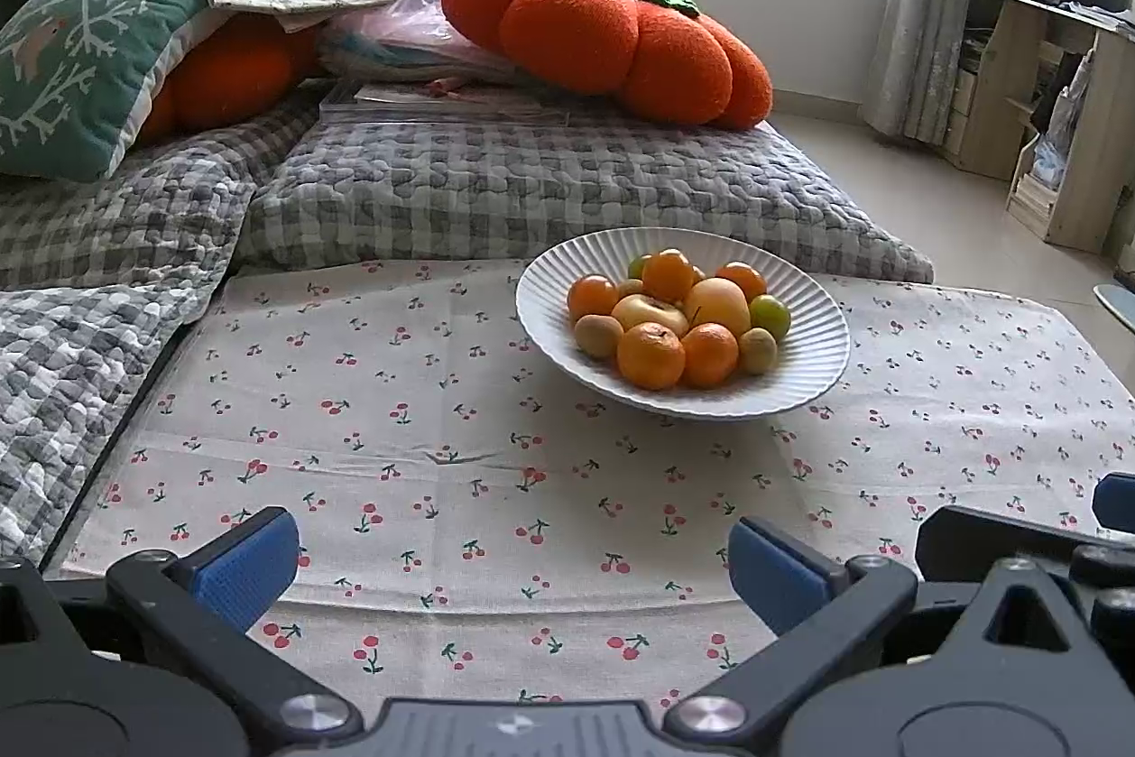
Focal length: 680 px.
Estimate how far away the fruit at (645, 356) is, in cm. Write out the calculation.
True size ≈ 3.8 cm
Endpoints: (616, 356), (685, 356)
Size in the image = 685 − 616 = 69 px
Distance = focal length × true size ÷ size in the image = 680 × 3.8 ÷ 69 = 37.4 cm
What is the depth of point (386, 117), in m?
0.61
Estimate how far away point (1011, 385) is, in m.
0.42
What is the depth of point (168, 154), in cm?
53.6
